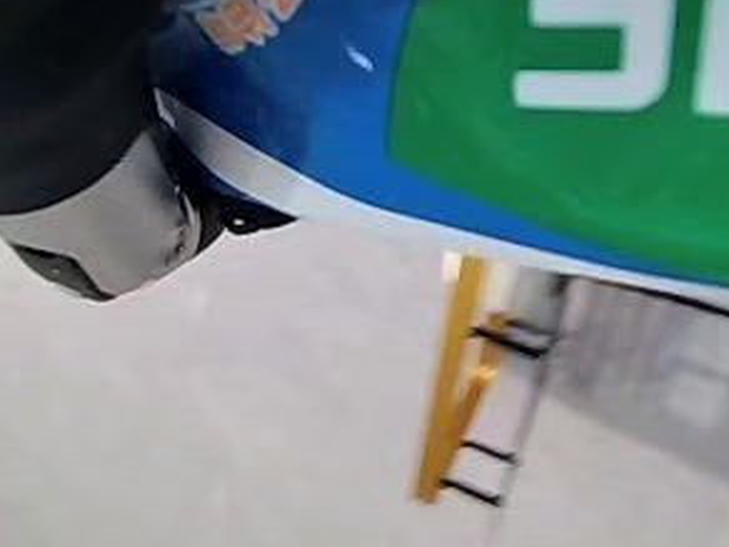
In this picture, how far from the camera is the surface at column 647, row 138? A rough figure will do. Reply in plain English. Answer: The depth is 10 cm.
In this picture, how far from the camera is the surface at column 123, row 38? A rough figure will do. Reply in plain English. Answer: The depth is 8 cm.
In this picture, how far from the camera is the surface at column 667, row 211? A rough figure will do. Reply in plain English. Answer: The depth is 10 cm.
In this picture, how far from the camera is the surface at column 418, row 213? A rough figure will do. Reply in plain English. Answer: The depth is 10 cm.
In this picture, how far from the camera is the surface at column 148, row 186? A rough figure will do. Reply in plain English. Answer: The depth is 10 cm.
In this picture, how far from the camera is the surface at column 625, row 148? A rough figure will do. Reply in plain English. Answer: The depth is 10 cm.
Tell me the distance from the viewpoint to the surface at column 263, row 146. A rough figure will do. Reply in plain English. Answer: Estimated at 10 cm.
